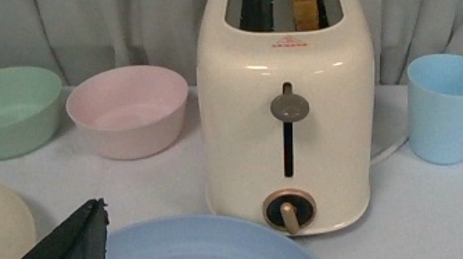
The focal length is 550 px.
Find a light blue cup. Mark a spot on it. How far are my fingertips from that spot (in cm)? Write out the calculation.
Where the fingertips would meet: pixel (308, 202), depth ≈ 10.0 cm
Light blue cup: pixel (453, 126), depth ≈ 48.3 cm
Ahead = object depth - fingertip depth = 48.3 - 10.0 = 38.3 cm
Right of the fingertips ≈ 15.7 cm
Down from the fingertips ≈ 2.0 cm
Distance = √(ahead² + right² + down²) = √(38.3² + 15.7² + 2.0²) = 41.4 cm
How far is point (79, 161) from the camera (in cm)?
52.5
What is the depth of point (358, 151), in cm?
39.7
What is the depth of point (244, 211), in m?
0.417
